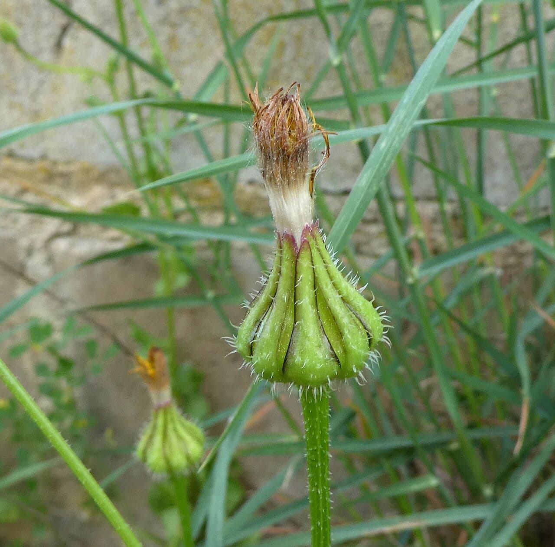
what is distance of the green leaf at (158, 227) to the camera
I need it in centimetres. 10.0 centimeters.
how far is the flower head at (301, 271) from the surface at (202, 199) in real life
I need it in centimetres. 8.9 centimeters.
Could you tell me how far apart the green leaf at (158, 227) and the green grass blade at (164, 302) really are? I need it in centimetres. 2.2 centimeters.
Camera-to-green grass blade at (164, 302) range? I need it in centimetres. 12.1 centimeters.
